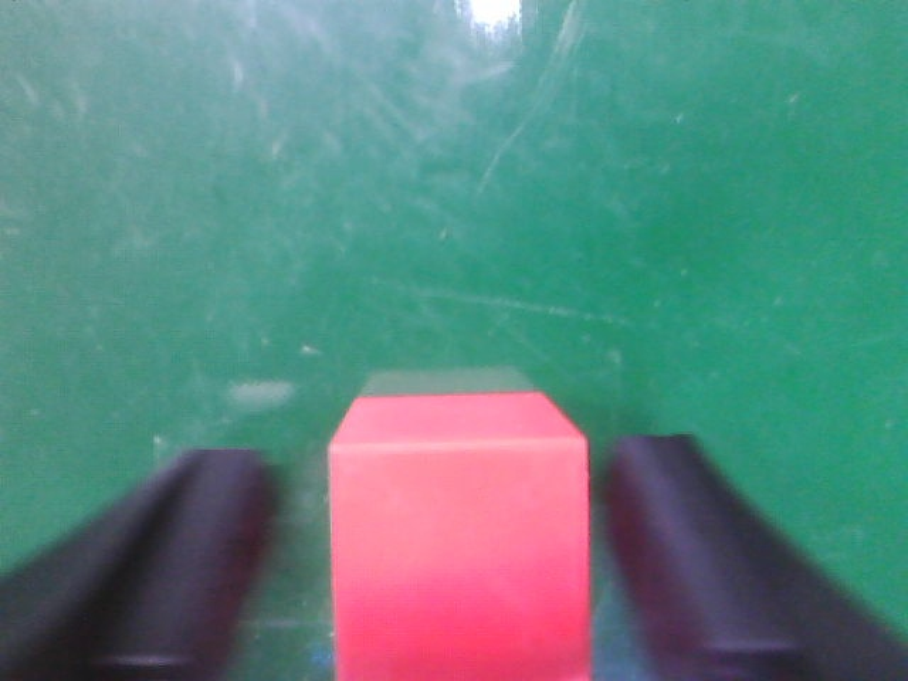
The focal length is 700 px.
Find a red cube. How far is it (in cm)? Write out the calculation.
Position in the image: (461, 490)
Endpoints: (332, 538), (587, 535)
Apparent span = sqrt((587 - 332)^2 + (538 - 535)^2) = 255 px
Physical span: about 3.6 cm
Distance from the camera = focal length * physical span / apparent span = 700 * 3.6 / 255 = 9.9 cm
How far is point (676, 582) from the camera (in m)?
0.086
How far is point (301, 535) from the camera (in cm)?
13.8
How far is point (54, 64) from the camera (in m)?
0.123
